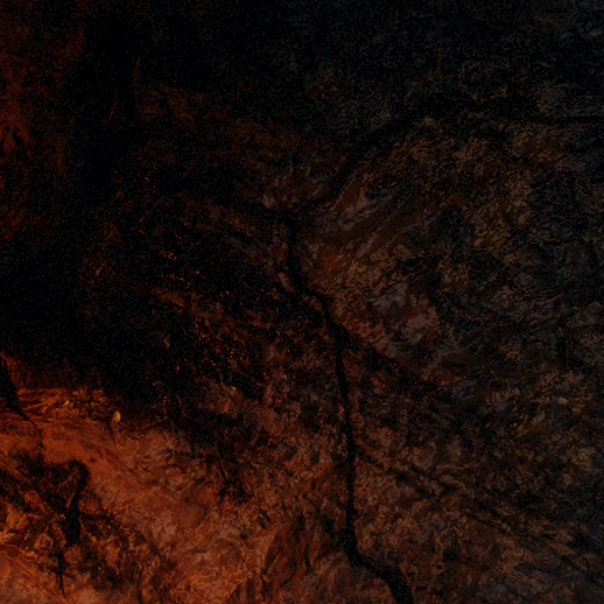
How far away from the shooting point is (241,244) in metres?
3.51

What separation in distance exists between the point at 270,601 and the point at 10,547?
65.7 inches

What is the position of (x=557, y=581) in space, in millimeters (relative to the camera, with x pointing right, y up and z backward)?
(1492, -1639, -3539)

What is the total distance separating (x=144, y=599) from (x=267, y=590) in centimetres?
81

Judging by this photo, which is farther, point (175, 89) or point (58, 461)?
point (58, 461)

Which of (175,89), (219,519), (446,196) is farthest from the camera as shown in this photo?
(219,519)

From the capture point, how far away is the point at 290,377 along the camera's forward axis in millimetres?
3552

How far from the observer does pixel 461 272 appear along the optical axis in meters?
3.26

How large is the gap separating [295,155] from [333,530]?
7.76 ft

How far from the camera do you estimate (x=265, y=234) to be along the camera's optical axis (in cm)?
343

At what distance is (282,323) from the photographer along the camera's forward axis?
3527 millimetres

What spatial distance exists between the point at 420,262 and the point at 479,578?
2.03 metres

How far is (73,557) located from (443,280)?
291cm

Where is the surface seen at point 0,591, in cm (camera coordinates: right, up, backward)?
(-220, -208, -384)

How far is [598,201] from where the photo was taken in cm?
299

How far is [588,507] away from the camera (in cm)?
338

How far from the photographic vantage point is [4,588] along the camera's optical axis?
12.5ft

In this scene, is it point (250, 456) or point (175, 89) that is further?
point (250, 456)

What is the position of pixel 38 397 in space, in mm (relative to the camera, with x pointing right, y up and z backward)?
(-1571, -559, -3048)

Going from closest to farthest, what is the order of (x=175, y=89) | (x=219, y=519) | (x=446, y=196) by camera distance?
(x=175, y=89), (x=446, y=196), (x=219, y=519)

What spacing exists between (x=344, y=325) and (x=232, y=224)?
990 mm

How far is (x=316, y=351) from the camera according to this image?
3.51 meters
